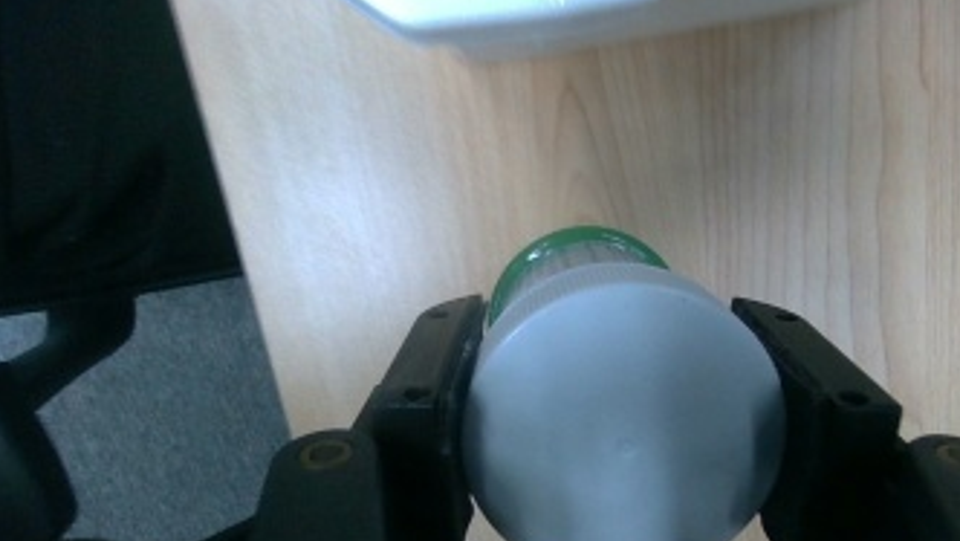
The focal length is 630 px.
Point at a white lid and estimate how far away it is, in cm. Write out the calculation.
Pixel: (626, 415)
Edges: (466, 422), (782, 422)
Size in the image = 782 - 466 = 316 px
Real size ≈ 4.0 cm
Depth = focal length · real size / size in the image = 630 · 4.0 / 316 = 8.0 cm
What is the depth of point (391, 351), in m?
0.240
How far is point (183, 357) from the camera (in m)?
0.823
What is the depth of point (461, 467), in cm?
8.2
